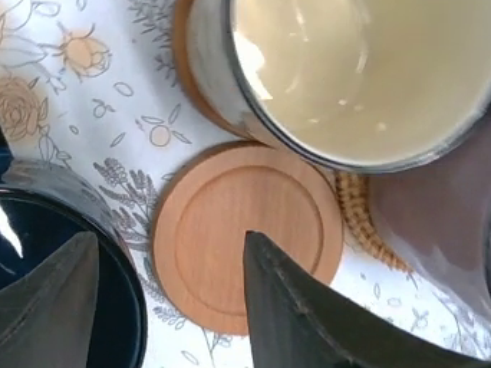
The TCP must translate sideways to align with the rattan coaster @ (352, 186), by 8 cm right.
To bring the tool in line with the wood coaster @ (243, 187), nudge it right.
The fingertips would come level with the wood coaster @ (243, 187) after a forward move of 7 cm.
